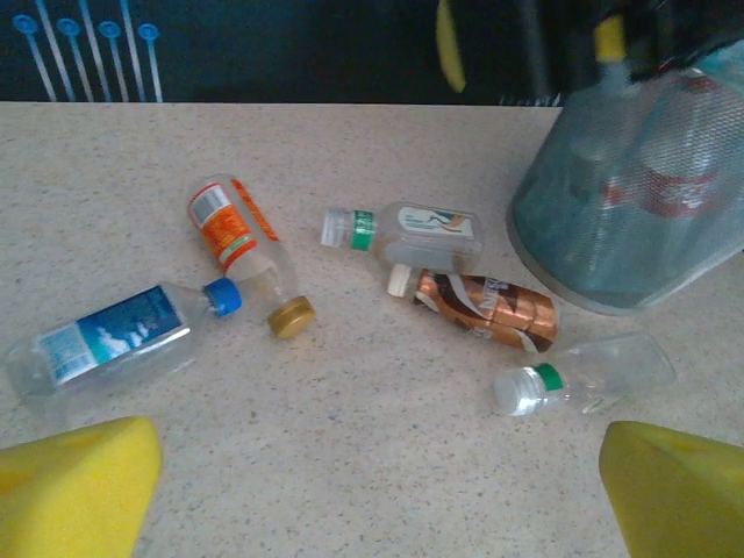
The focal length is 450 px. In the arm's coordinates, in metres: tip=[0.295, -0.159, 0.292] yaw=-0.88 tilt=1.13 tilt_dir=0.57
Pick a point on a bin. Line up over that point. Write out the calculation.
Bin: pixel (605, 238)
Going straight down, the gripper lands: below the picture
Gap right in the picture ≈ 0.271 m
Gap up in the picture ≈ 0.269 m
Picture right, in the arm's axes = (cos(yaw), sin(yaw)) = (cos(-0.88), sin(-0.88)) = (0.637, -0.771)
Picture up, in the arm's axes = (-sin(yaw), cos(yaw)) = (0.771, 0.637)
Move = gap right · picture right + gap up · picture up = 0.271 · (0.637, -0.771) + 0.269 · (0.771, 0.637) = (0.380, -0.038) m
Target = tip + move = (0.295, -0.159) + (0.380, -0.038) = (0.675, -0.197) m
Length of the move = √(0.380² + (-0.038)²) = 0.382 m
Already lined up (within 0.02 m)? 0.382 ≥ 0.02, so no
